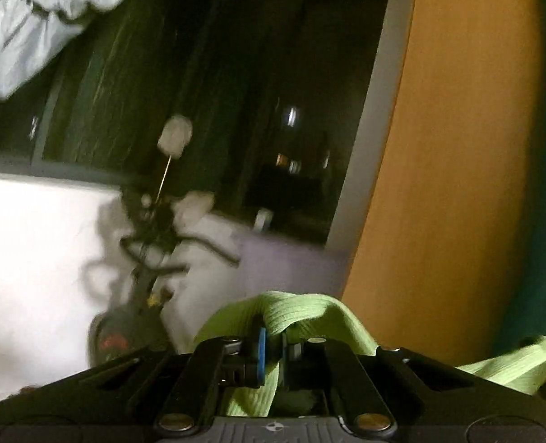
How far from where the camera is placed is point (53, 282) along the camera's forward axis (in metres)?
1.146

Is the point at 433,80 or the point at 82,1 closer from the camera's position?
the point at 433,80

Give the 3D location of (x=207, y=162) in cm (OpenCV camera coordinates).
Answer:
(-30.3, -27.7, 153.7)

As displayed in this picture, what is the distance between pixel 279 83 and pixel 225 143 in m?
0.370

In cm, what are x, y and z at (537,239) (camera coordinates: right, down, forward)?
(34.6, 1.7, 34.0)

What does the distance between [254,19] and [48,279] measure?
1550 mm

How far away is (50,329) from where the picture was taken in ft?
3.774

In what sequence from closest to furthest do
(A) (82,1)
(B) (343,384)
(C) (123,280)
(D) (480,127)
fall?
(B) (343,384), (D) (480,127), (A) (82,1), (C) (123,280)

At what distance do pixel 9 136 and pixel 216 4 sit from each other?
4.134ft

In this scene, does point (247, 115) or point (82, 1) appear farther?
point (247, 115)

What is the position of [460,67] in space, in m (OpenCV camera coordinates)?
(0.296, -0.250, 0.436)

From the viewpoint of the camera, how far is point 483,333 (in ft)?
1.282

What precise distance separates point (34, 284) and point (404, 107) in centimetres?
136.6

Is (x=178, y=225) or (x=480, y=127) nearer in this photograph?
(x=480, y=127)

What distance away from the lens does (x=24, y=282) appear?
1040mm

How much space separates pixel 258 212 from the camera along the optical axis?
1350 mm

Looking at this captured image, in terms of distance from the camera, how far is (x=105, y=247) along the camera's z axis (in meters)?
1.337

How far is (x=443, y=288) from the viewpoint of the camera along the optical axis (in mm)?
434

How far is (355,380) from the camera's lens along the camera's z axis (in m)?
0.071

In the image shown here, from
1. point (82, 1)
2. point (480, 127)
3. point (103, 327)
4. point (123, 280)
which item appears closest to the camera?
point (480, 127)

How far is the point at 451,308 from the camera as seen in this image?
424mm

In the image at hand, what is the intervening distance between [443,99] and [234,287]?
1094 millimetres

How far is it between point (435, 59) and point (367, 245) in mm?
328
